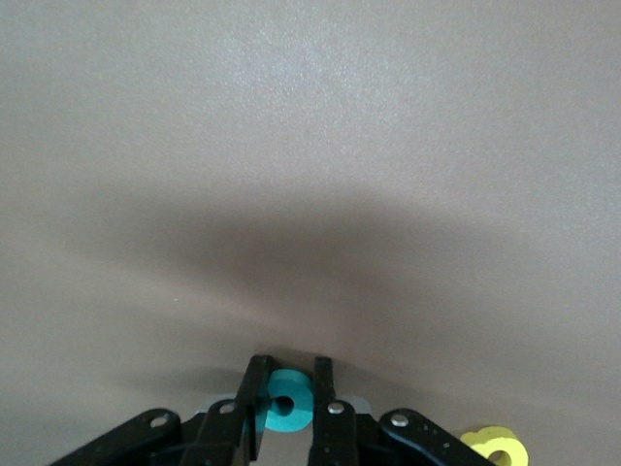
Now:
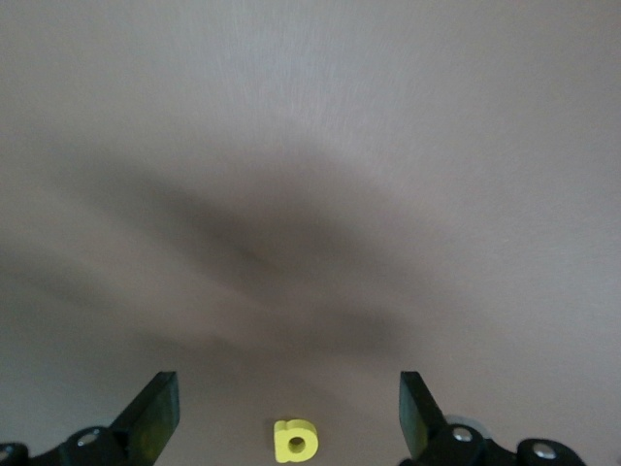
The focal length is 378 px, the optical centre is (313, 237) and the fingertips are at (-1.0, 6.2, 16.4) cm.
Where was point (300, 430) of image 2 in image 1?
[500, 441]
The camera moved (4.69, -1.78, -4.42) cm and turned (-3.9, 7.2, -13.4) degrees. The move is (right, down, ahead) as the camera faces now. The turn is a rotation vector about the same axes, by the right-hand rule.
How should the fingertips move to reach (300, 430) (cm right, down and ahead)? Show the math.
In image 1: (500, 441)
Lens distortion: small
Corrected for the turn = (500, 441) rotated by (3.9, -7.2, 13.4) degrees = (395, 430)
Shift in x = 395 − 300 = 95 px
Pixels from centre = 395 − 313 = 82 px
Depth = (focal length × move right − pixels from centre × move ahead) ÷ shift = (378 × 4.69 − 82 × (-4.42)) ÷ 95 = (1772.82 − (-362.44)) ÷ 95 = 2135.26 ÷ 95 = 22.5 cm
Right of the camera ≈ -0.8 cm
Down from the camera ≈ 11.7 cm
Offset = (right, down, depth) − fingertips = (-0.8, 11.7, 22.5) − (-1.0, 6.2, 16.4) = (0.2, 5.5, 6.1) cm
Would the fingertips close on that exact spot? no
